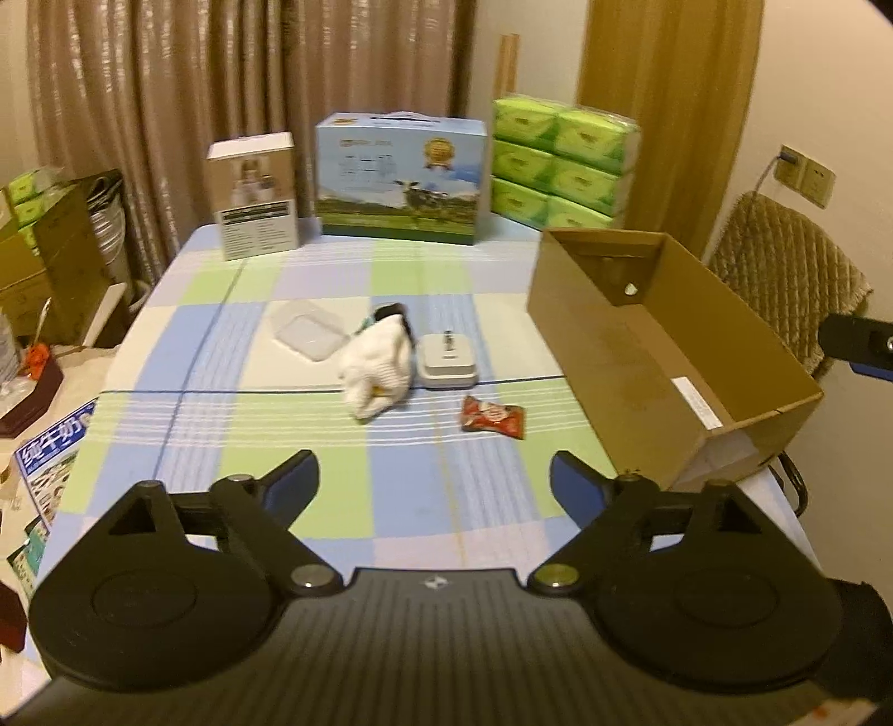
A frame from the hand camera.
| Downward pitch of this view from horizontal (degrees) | 43 degrees |
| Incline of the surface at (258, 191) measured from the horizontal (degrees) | 90 degrees |
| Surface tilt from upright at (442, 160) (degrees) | 2 degrees |
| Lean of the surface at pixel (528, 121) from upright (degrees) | 3 degrees |
